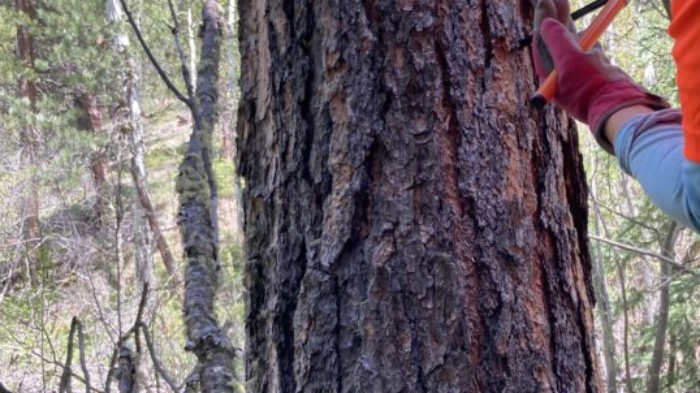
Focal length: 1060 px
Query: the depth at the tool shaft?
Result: 1.26 m
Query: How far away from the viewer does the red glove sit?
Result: 1.19 m
